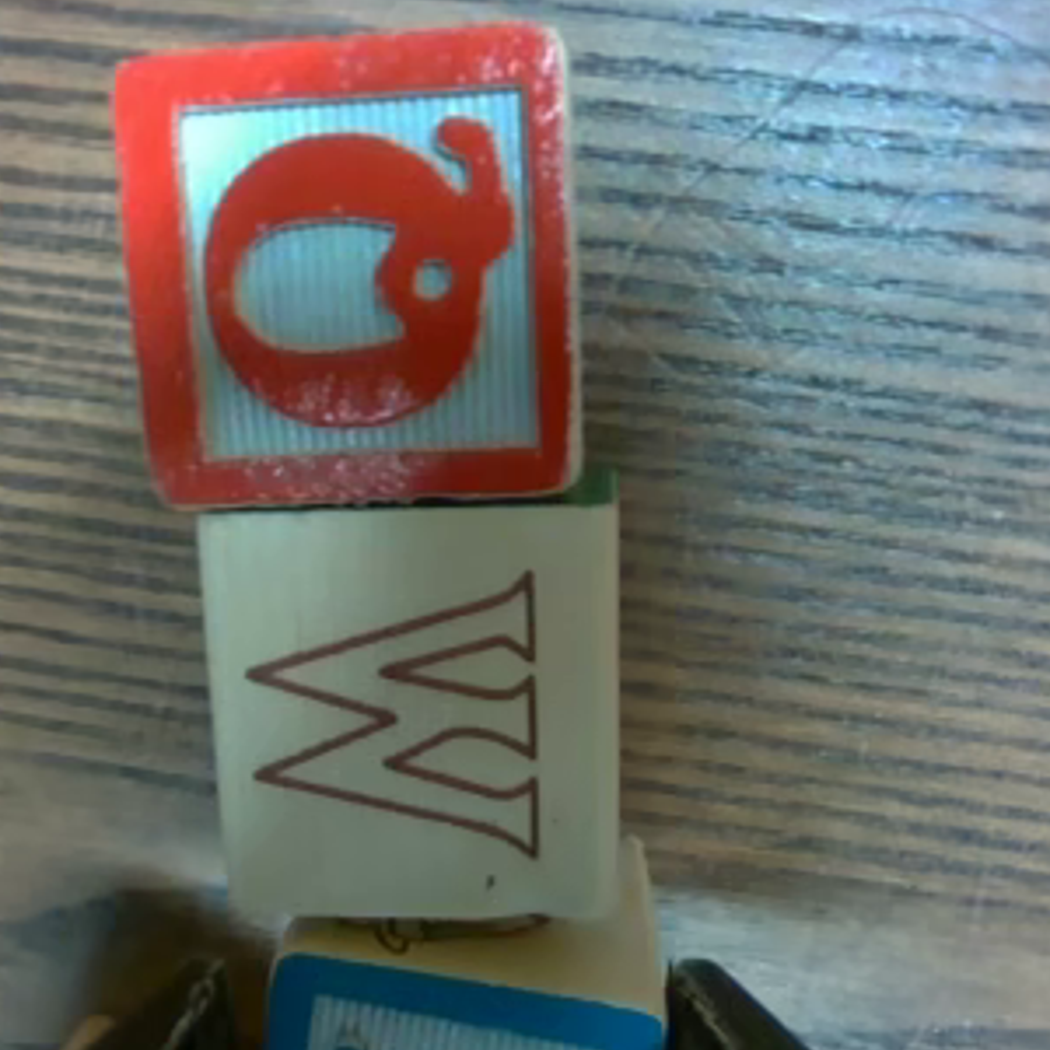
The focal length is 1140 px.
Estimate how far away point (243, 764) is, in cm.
8.2
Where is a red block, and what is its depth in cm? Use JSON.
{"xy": [337, 166], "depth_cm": 7.3}
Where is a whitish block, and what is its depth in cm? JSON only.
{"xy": [407, 621], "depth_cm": 7.9}
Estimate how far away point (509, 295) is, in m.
0.073
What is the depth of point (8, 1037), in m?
0.125
